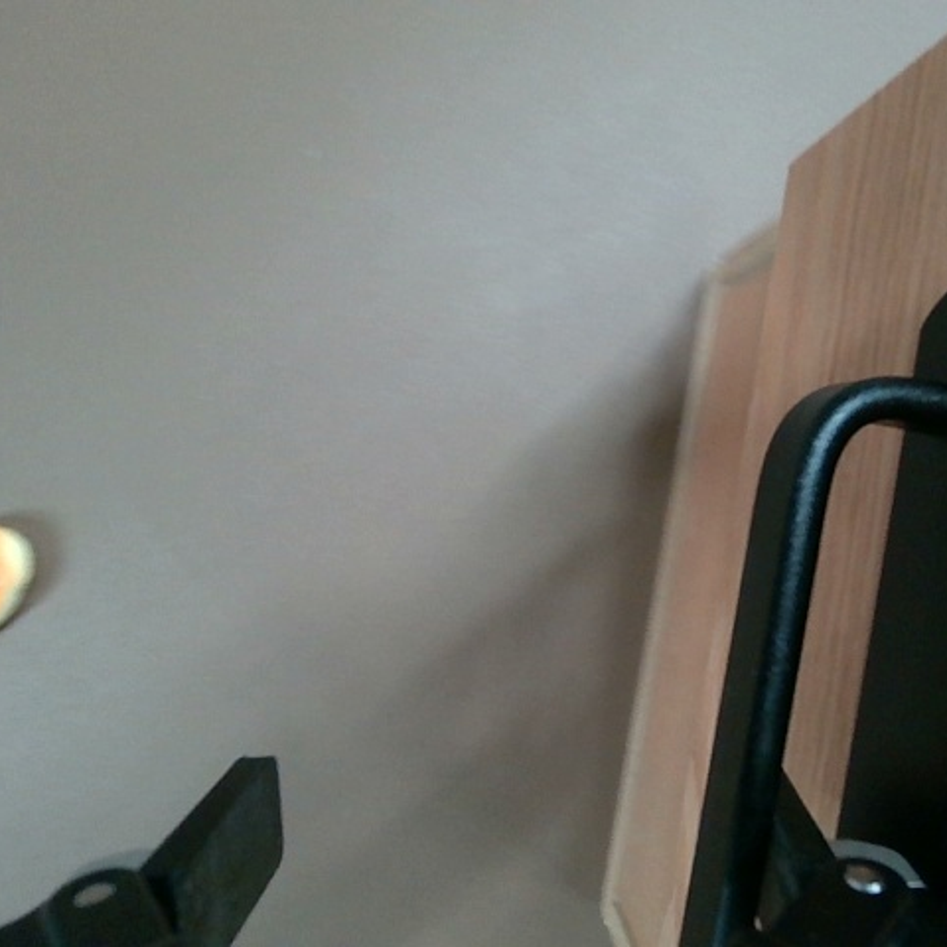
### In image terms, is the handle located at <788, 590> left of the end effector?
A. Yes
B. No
B.

